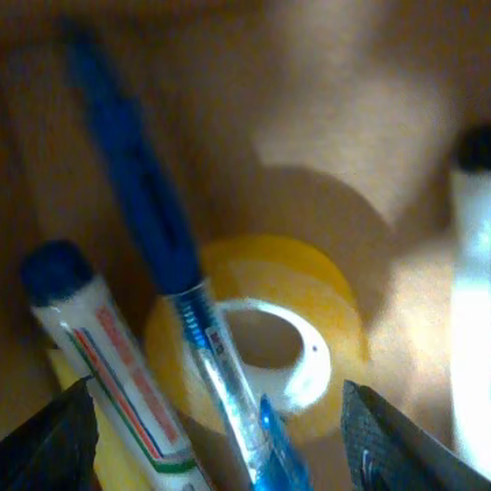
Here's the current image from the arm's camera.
in-plane offset from the gripper's centerline to the blue cap located at (55, 268) - left by 34mm, up by 29mm
the blue pen located at (139, 183) from gripper fingertips - 52mm
TCP approach offset of the blue cap located at (55, 268) - 9mm
